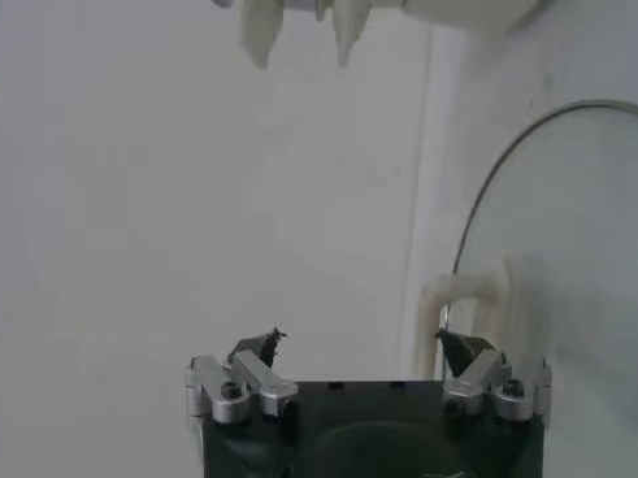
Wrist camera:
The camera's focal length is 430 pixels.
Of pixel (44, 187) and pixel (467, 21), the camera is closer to pixel (467, 21).
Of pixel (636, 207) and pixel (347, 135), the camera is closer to pixel (636, 207).
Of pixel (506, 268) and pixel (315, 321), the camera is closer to pixel (506, 268).
